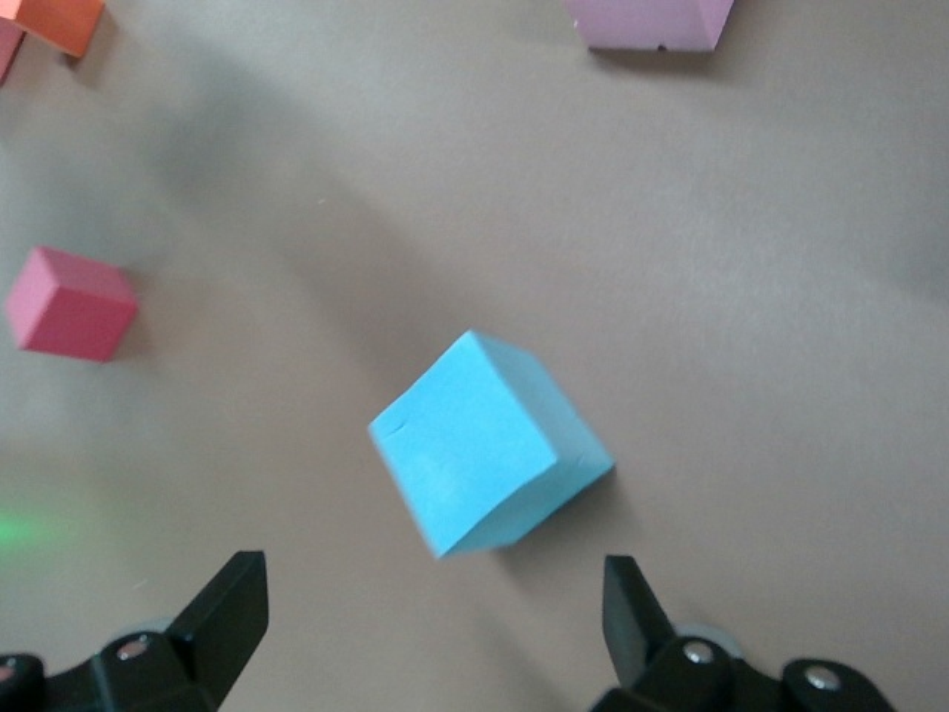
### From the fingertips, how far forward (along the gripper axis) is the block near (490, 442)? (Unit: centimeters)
around 4.7 centimeters

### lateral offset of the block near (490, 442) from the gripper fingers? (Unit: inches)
0.6 inches right

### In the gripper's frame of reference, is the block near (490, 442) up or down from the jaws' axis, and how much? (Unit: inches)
0.9 inches up

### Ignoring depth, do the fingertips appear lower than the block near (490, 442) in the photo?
yes

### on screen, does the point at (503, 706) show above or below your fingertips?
below

